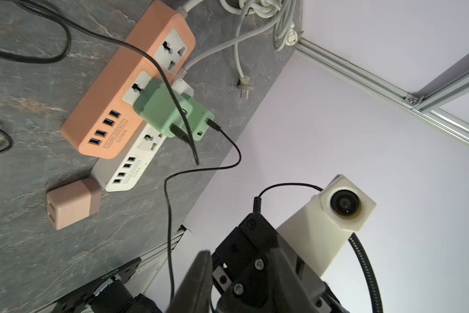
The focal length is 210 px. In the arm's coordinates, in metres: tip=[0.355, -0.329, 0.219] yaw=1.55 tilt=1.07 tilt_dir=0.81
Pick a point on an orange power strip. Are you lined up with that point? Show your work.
Orange power strip: at (127, 87)
Where the gripper would land, going straight down: (8, 61)
Offset right in the picture ≈ 0.050 m
Offset up in the picture ≈ -0.050 m
Picture right, in the arm's axes = (cos(yaw), sin(yaw)) = (cos(1.55), sin(1.55)) = (0.021, 1.000)
Picture up, in the arm's axes = (-sin(yaw), cos(yaw)) = (-1.000, 0.021)
Move = offset right × picture right + offset up × picture up = 0.050 × (0.021, 1.000) + (-0.050) × (-1.000, 0.021) = (0.051, 0.049) m
New position = tip + move = (0.355, -0.329) + (0.051, 0.049) = (0.406, -0.280) m
Distance to move = √(0.051² + 0.049²) = 0.071 m
Lined up (within 0.02 m)? 0.071 ≥ 0.02, so no
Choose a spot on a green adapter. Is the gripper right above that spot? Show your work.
Green adapter: at (202, 115)
Where the gripper would land, going straight down: (8, 61)
Offset right in the picture ≈ 0.095 m
Offset up in the picture ≈ -0.110 m
Picture right, in the arm's axes = (cos(yaw), sin(yaw)) = (cos(1.55), sin(1.55)) = (0.021, 1.000)
Picture up, in the arm's axes = (-sin(yaw), cos(yaw)) = (-1.000, 0.021)
Move = offset right × picture right + offset up × picture up = 0.095 × (0.021, 1.000) + (-0.110) × (-1.000, 0.021) = (0.112, 0.093) m
New position = tip + move = (0.355, -0.329) + (0.112, 0.093) = (0.467, -0.236) m
Distance to move = √(0.112² + 0.093²) = 0.146 m
Lined up (within 0.02 m)? 0.146 ≥ 0.02, so no
